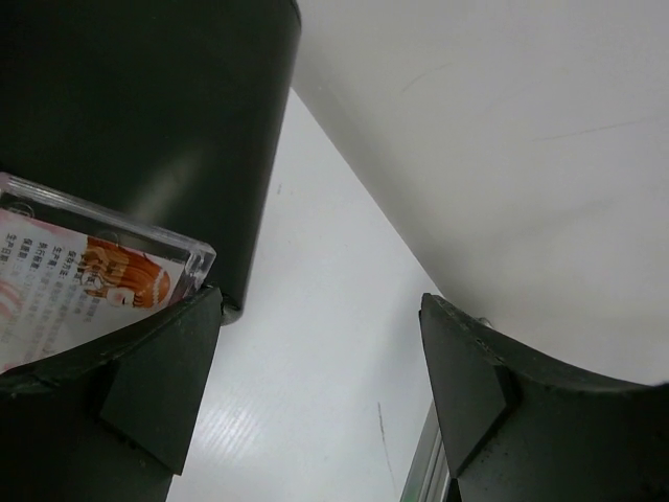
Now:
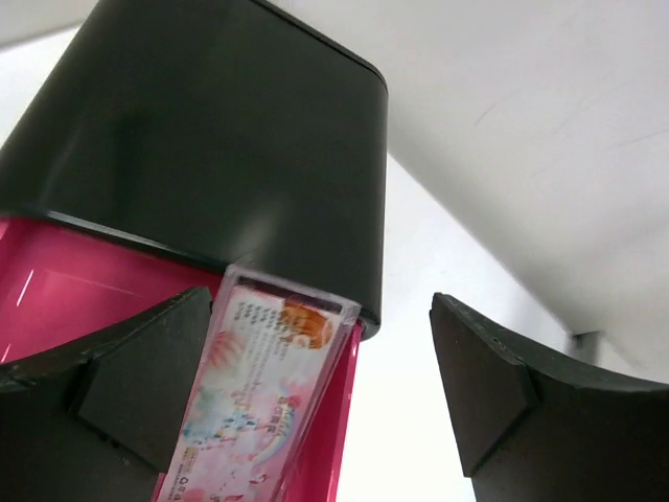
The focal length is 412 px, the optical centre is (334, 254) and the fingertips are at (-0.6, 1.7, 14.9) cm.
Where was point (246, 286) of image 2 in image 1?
[18, 209]
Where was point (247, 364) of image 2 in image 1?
[28, 325]
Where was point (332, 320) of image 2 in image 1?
[171, 270]
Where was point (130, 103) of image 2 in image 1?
out of view
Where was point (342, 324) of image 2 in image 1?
[186, 275]
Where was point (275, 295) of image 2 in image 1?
[72, 229]
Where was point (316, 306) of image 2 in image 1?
[144, 249]
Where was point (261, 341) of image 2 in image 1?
[52, 294]
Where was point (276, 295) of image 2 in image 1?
[74, 229]
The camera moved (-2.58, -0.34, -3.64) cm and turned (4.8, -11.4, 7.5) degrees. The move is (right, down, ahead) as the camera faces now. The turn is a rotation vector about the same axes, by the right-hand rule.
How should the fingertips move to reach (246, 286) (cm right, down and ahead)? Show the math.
Match in image 1: (18, 209)
Lens distortion: small
With the camera's turn undone = (18, 209) rotated by (-4.8, 11.4, -7.5) degrees = (132, 279)
Disparity in x = 132 - 246 = -114 px
Pixels from centre = 132 - 334 = -202 px
Depth = (focal length * move right - pixels from centre * move ahead) / disparity = (412 * (-2.58) - (-202) * (-3.64)) / (-114) = (-1062.96 - 735.28) / (-114) = -1798.24 / (-114) = 15.8 cm
Right of the camera = (x - centre x) * depth / focal length = (246 - 334) * 15.8 / 412 = -3.4 cm
Down from the camera = (y - centre y) * depth / focal length = (286 - 254) * 15.8 / 412 = 1.2 cm
Offset = (right, down, depth) - fingertips = (-3.4, 1.2, 15.8) - (-0.6, 1.7, 14.9) = (-2.8, -0.5, 0.9) cm
Between the fingers? maybe
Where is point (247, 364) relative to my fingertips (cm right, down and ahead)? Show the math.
Match in image 1: (28, 325)
Lens distortion: small
With the camera's turn undone = (28, 325) rotated by (-4.8, 11.4, -7.5) degrees = (148, 382)
Disparity in x = 148 - 247 = -99 px
Pixels from centre = 148 - 334 = -186 px
Depth = (focal length * move right - pixels from centre * move ahead) / disparity = (412 * (-2.58) - (-186) * (-3.64)) / (-99) = (-1062.96 - 677.04) / (-99) = -1740 / (-99) = 17.6 cm
Right of the camera = (x - centre x) * depth / focal length = (247 - 334) * 17.6 / 412 = -3.7 cm
Down from the camera = (y - centre y) * depth / focal length = (364 - 254) * 17.6 / 412 = 4.7 cm
Offset = (right, down, depth) - fingertips = (-3.7, 4.7, 17.6) - (-0.6, 1.7, 14.9) = (-3.1, 3.0, 2.7) cm
Between the fingers? no
